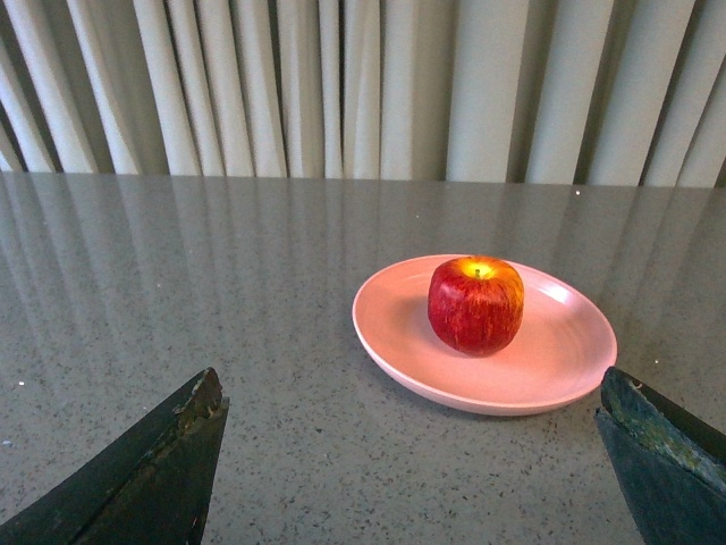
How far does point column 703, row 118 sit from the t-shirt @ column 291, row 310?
t-shirt not found
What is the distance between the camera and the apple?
302 mm
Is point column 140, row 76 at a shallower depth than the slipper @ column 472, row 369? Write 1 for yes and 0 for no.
slipper not visible
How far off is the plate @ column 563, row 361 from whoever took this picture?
332 mm
